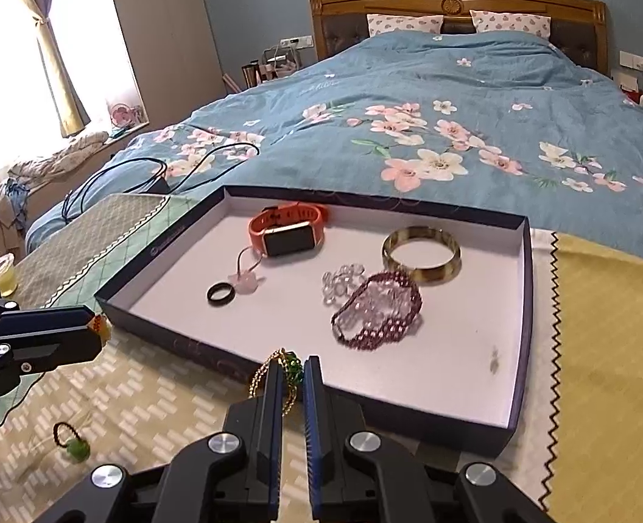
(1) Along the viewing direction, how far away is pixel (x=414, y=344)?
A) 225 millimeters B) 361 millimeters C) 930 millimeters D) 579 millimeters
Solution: A
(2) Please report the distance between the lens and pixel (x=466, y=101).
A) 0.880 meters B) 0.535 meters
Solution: A
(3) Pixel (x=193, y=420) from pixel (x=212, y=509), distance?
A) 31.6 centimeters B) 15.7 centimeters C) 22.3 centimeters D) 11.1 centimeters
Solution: B
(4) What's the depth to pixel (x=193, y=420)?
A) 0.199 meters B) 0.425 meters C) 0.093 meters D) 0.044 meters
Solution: A
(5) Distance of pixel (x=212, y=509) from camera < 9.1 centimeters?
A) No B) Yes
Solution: B
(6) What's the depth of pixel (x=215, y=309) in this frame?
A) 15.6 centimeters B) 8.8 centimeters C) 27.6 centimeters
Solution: C
